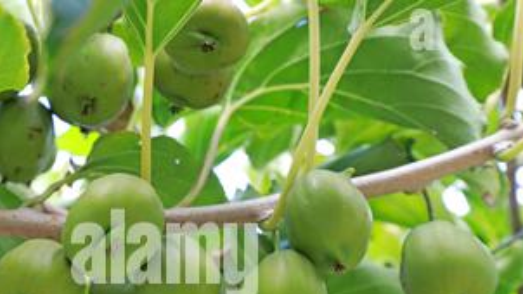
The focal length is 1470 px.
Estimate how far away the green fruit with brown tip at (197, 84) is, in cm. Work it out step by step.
Endpoints: (154, 66), (229, 85)
True span ≈ 2.2 cm
Apparent span = sqrt((229 - 154)^2 + (85 - 66)^2) = 77 px
Depth = focal length * true span / apparent span = 1470 * 2.2 / 77 = 42.0 cm
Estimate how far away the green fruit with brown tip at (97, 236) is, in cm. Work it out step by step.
Endpoints: (112, 173), (112, 282)
True span ≈ 2.5 cm
Apparent span = 282 - 173 = 109 px
Depth = focal length * true span / apparent span = 1470 * 2.5 / 109 = 33.7 cm
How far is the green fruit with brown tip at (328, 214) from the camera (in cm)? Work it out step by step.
Endpoints: (328, 170), (328, 269)
True span ≈ 2.3 cm
Apparent span = 269 - 170 = 99 px
Depth = focal length * true span / apparent span = 1470 * 2.3 / 99 = 34.2 cm
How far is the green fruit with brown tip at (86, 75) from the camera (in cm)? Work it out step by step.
Endpoints: (93, 34), (93, 129)
True span ≈ 2.5 cm
Apparent span = 129 - 34 = 95 px
Depth = focal length * true span / apparent span = 1470 * 2.5 / 95 = 38.7 cm
